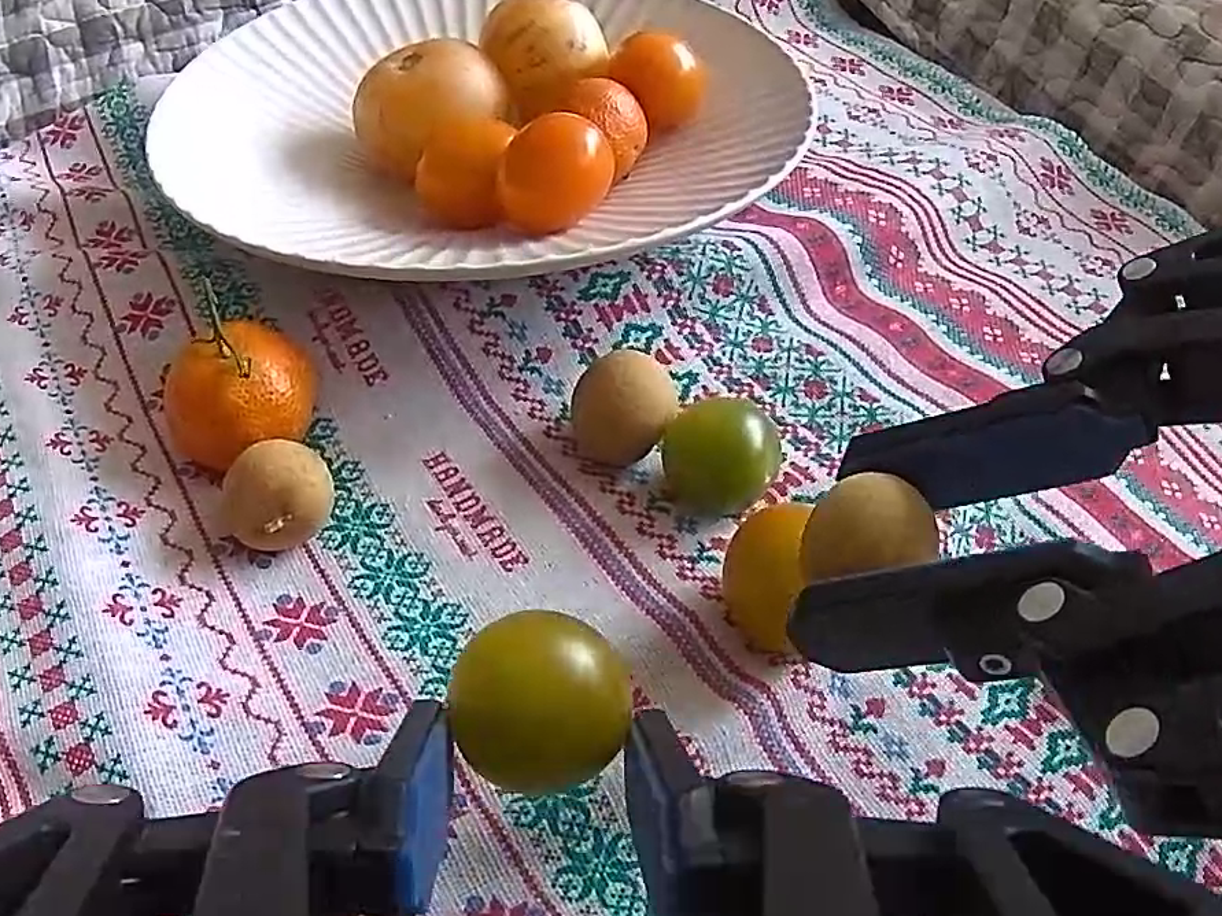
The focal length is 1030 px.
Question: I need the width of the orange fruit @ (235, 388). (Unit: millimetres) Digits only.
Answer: 39

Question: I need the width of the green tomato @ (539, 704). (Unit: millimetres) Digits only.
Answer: 28

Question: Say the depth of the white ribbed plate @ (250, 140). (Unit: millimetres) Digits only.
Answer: 314

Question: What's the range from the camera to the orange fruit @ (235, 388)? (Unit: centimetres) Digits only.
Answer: 23.4

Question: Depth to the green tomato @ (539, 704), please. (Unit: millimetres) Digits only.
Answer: 147

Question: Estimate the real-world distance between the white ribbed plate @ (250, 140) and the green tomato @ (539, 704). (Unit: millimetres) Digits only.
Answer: 241

